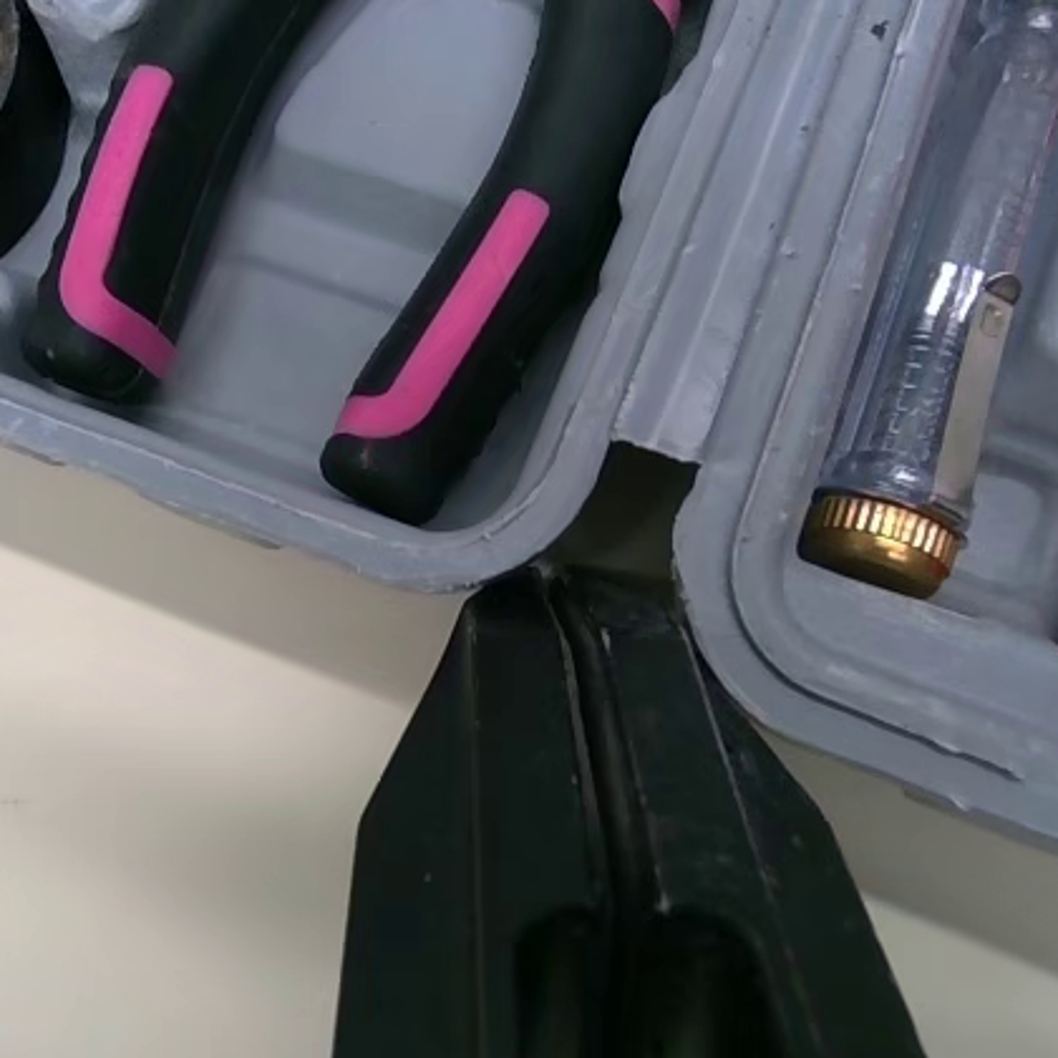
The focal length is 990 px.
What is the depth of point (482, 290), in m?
0.089
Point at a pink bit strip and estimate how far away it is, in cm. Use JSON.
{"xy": [379, 416], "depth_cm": 8.6}
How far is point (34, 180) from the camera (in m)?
0.107
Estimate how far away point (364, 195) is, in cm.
10.2
